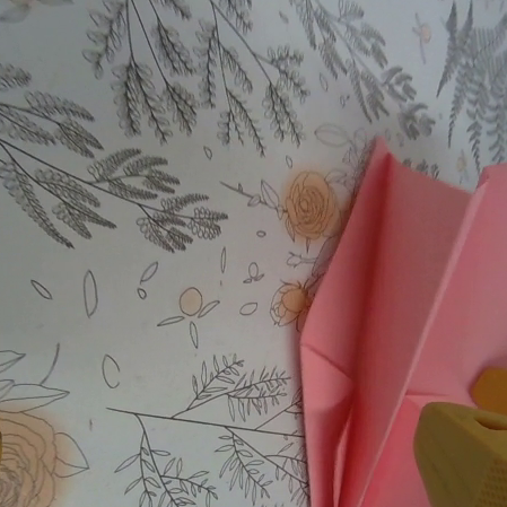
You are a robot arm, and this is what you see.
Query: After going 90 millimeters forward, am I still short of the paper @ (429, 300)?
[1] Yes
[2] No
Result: 2
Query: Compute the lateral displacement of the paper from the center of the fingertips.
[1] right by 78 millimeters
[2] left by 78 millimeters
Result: 1
